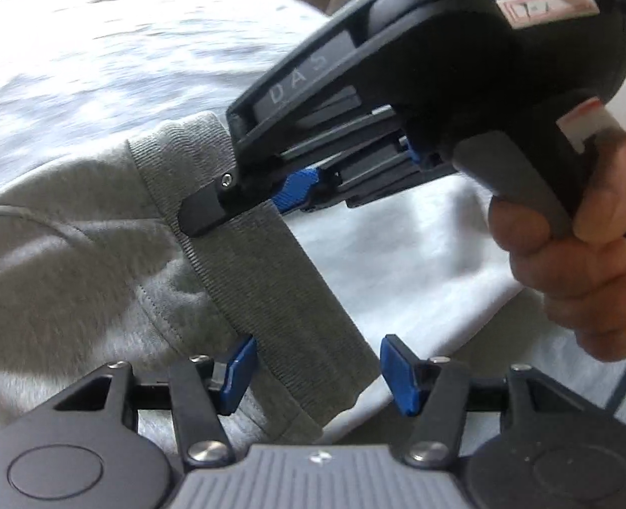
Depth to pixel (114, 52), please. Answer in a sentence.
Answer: Looking through the camera, pixel (114, 52) is about 49.1 centimetres away.
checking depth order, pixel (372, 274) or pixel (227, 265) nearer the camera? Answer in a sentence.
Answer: Comparing pixel (372, 274) with pixel (227, 265), the nearer to the camera is pixel (227, 265).
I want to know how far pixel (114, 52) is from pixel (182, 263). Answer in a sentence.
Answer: A string stretched from pixel (114, 52) to pixel (182, 263) would measure 54.0 centimetres.
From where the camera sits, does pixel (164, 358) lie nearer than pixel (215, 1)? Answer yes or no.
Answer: yes
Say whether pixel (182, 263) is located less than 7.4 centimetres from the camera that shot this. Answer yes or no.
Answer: no
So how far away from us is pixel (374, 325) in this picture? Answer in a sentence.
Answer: The distance between the lens and pixel (374, 325) is 29.6 centimetres.
